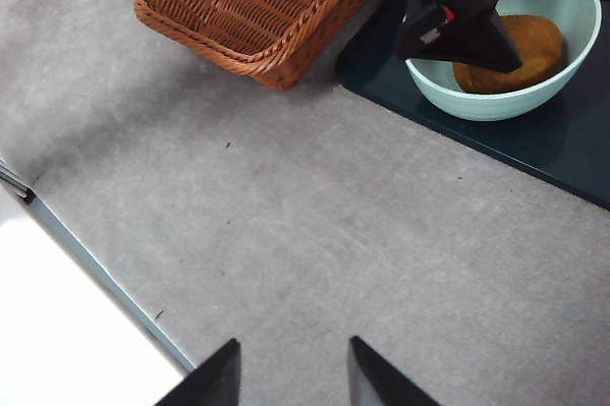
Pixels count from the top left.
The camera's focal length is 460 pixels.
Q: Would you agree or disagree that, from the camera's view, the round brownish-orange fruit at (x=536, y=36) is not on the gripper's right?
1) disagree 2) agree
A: 1) disagree
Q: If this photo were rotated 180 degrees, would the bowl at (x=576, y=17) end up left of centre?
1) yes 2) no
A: 1) yes
